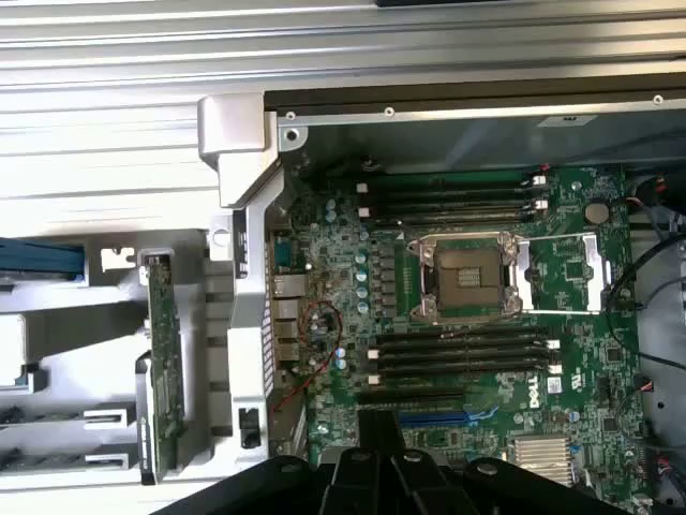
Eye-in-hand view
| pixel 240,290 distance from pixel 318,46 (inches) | 11 |
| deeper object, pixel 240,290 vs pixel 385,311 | pixel 385,311 |
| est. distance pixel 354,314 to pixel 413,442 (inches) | 5 |
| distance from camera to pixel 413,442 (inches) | 14 |
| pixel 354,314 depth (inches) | 14 |
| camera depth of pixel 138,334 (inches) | 15 |
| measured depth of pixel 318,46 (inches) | 15 |
